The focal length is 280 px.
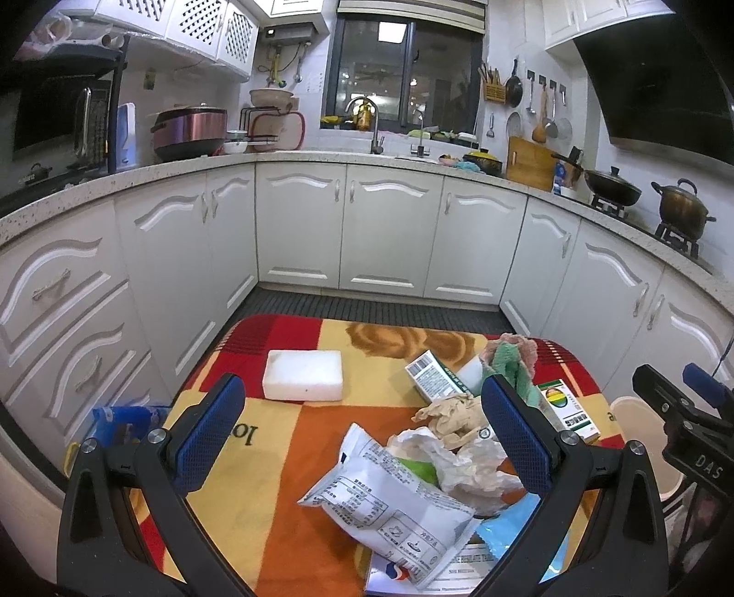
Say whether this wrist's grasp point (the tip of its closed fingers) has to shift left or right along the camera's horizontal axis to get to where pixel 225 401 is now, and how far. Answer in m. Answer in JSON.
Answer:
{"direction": "left", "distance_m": 0.050}

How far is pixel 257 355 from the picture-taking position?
0.355 metres

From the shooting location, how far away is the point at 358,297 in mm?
1572

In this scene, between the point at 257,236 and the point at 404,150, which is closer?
the point at 257,236

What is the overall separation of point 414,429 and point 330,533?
14.2 centimetres

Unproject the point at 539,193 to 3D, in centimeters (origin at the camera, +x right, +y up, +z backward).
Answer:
(84.9, 51.3, -109.6)

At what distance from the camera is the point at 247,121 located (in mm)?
1471

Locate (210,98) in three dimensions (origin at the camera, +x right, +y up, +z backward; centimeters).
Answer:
(-93.3, 123.1, -119.9)

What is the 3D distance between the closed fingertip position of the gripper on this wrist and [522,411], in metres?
0.075

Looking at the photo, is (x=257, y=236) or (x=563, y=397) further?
(x=257, y=236)

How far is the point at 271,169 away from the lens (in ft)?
4.040

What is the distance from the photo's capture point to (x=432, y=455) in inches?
7.49

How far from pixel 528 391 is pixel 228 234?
1.188m

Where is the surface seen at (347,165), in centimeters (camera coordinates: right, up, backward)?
(-7.5, 63.4, -121.9)

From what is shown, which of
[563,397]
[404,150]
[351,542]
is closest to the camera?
[351,542]

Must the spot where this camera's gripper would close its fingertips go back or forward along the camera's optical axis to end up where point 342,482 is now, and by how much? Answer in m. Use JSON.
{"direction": "forward", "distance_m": 0.031}

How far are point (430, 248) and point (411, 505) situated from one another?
4.435 ft

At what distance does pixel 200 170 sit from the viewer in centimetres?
76.9

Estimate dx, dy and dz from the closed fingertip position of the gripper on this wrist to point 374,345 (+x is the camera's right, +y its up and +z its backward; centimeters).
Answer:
(1.5, -3.0, -26.9)

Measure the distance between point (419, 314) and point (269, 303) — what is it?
2.647 feet

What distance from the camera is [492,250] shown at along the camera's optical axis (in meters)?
1.385

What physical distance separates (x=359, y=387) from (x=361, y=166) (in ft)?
3.784

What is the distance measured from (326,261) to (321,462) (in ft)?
4.254

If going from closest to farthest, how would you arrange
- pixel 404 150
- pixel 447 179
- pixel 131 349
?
pixel 131 349
pixel 447 179
pixel 404 150

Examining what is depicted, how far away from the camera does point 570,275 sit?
896mm

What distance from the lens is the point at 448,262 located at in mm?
1439

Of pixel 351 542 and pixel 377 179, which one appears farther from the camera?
pixel 377 179
